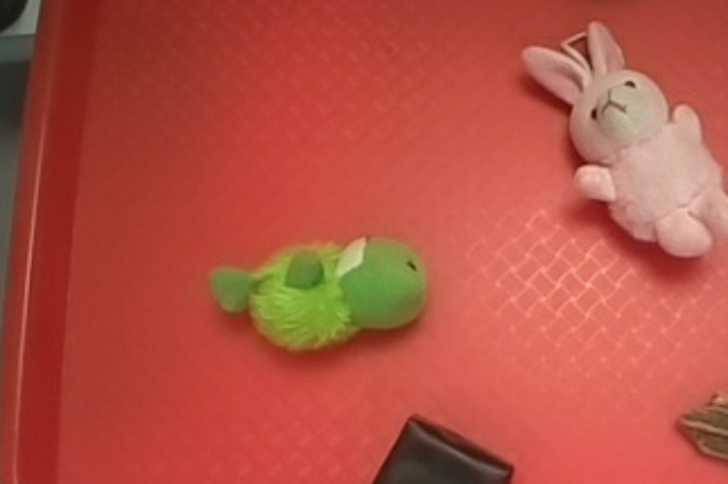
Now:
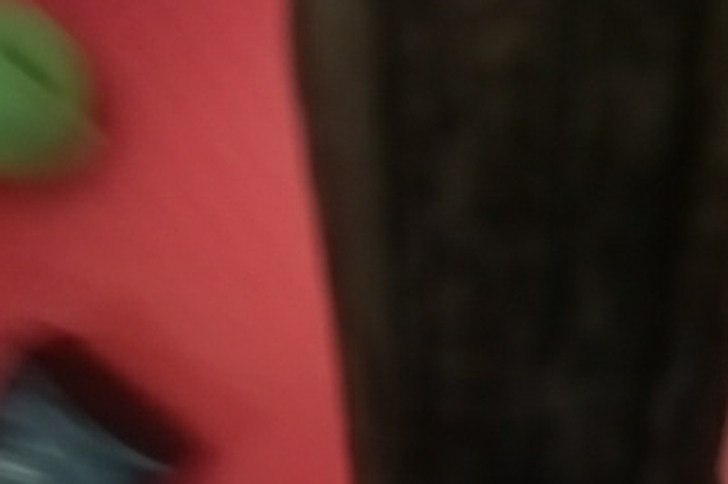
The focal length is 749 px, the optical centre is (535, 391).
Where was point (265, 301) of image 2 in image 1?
[529, 376]
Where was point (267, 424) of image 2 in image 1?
[544, 446]
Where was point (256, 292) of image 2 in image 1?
[523, 372]
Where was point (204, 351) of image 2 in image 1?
[500, 412]
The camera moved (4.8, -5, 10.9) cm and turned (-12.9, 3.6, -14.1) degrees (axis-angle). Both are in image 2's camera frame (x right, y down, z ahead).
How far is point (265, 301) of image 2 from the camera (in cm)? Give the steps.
Match in image 1: (529, 376)
Lens distortion: small
With the camera's turn undone = (529, 376) rotated by (12.9, -3.6, 14.1) degrees = (506, 198)
Disparity in x = 506 - 265 = 241 px
Pixels from centre = 506 - 535 = -29 px
Depth = (focal length * move right - pixels from centre * move ahead) / disparity = (749 * 4.8 - (-29) * 10.9) / 241 = (3595.2 - (-316.1)) / 241 = 3911.3 / 241 = 16.2 cm
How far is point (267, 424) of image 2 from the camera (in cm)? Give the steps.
Match in image 1: (544, 446)
Lens distortion: small
With the camera's turn undone = (544, 446) rotated by (12.9, -3.6, 14.1) degrees = (504, 273)
Disparity in x = 504 - 267 = 237 px
Pixels from centre = 504 - 535 = -31 px
Depth = (focal length * move right - pixels from centre * move ahead) / disparity = (749 * 4.8 - (-31) * 10.9) / 237 = (3595.2 - (-337.9)) / 237 = 3933.1 / 237 = 16.6 cm
